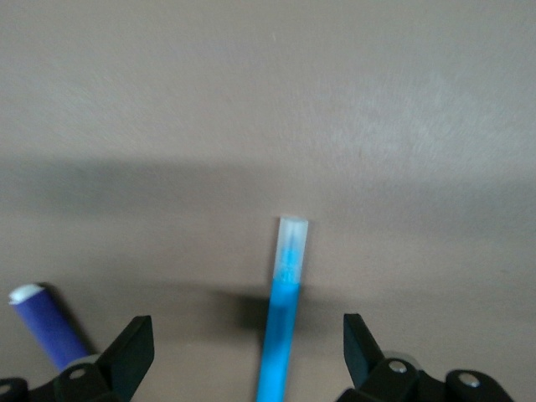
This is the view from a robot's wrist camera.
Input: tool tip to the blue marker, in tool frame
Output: Right by 1.8 centimetres, down by 1.0 centimetres, forward by 1.5 centimetres.
